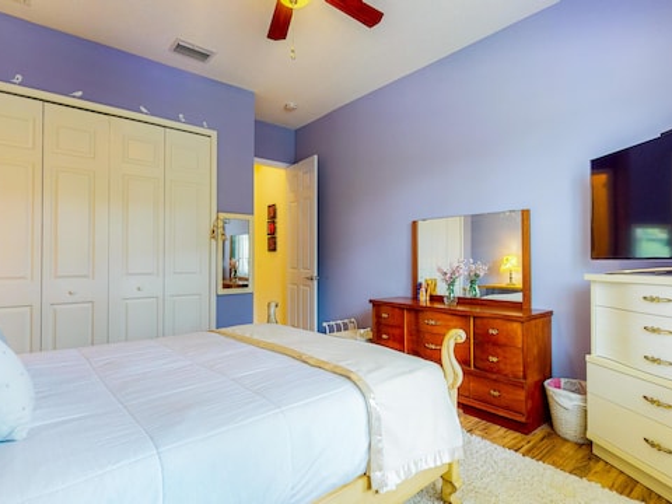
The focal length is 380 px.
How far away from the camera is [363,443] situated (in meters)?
1.30

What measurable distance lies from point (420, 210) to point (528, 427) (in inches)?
74.6

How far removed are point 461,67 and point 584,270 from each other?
1871 millimetres

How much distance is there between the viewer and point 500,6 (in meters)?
2.55

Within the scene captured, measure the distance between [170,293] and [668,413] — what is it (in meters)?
3.42

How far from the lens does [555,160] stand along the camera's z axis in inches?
101

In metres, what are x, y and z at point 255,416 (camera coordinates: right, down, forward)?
(-0.23, 0.48, 1.10)

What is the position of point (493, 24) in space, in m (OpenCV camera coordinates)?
(1.16, -1.67, 2.76)

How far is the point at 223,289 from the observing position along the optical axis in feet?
12.1

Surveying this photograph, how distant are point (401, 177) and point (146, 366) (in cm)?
278

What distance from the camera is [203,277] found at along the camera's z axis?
11.7ft

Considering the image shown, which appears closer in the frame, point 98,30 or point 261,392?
point 261,392

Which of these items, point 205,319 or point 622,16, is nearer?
point 622,16

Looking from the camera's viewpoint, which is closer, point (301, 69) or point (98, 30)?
point (98, 30)

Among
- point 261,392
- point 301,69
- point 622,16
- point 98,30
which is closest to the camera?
point 261,392

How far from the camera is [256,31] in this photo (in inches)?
112

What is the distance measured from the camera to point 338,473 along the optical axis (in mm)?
1215

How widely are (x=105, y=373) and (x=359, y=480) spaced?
41.2 inches

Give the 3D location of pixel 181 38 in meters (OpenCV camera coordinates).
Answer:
(-1.20, -1.65, 2.95)

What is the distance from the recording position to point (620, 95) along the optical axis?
2.27 meters

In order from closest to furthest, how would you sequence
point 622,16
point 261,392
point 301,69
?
point 261,392 → point 622,16 → point 301,69

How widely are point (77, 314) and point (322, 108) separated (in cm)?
311

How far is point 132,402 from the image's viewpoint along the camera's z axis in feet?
3.90
